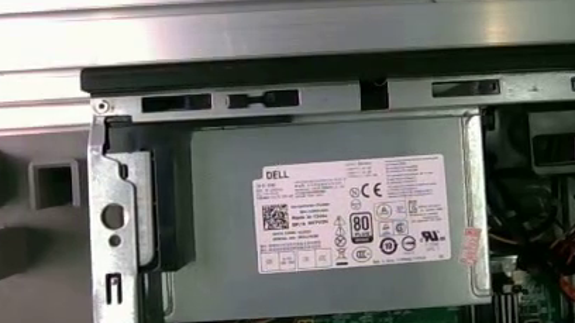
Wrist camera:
Q: How long would the white printed sticker be if I held it up to a ruler, in cm?
A: 7.8 centimeters.
Q: Width of the white printed sticker please. In cm, please.
A: 4.3 centimeters.
Q: So how far away from us is the white printed sticker in this picture, in cm?
A: 22.2 centimeters.
